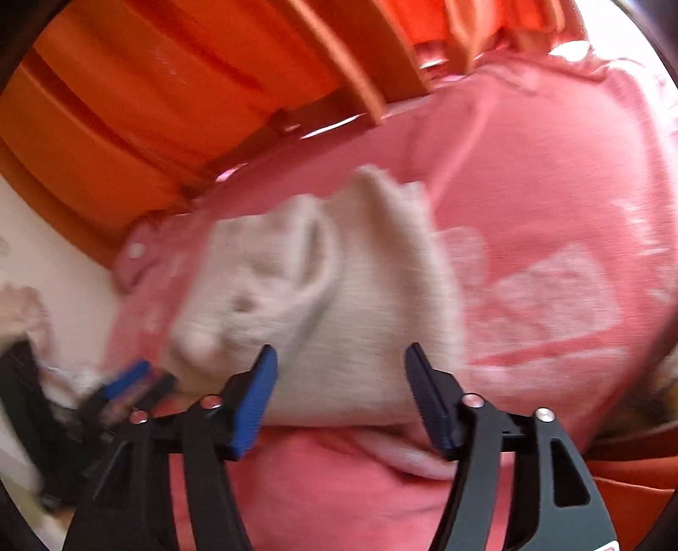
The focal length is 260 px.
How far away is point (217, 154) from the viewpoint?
0.534 m

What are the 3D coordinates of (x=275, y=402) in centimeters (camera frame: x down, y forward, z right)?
(7.8, 15.4, -4.4)

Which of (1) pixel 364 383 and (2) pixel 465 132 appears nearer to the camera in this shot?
(1) pixel 364 383

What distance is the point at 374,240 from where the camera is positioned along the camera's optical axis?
198mm

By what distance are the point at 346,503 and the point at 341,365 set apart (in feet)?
0.285

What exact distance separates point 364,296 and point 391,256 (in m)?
0.035

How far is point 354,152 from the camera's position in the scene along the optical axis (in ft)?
1.173

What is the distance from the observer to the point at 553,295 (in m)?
0.146

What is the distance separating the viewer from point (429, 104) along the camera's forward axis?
34.2 centimetres

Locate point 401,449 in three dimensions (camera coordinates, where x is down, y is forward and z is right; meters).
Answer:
(0.094, 0.125, 0.033)

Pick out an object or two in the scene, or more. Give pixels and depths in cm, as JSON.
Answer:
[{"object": "pink cloth", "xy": [529, 170], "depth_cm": 20.2}]

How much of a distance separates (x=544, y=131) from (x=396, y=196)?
8.95 inches

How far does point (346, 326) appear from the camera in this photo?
0.547 feet

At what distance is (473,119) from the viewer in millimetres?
270

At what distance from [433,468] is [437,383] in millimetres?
72

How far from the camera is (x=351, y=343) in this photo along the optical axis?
15.9 cm

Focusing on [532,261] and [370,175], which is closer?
[532,261]

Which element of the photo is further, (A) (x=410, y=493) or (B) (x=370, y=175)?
(B) (x=370, y=175)
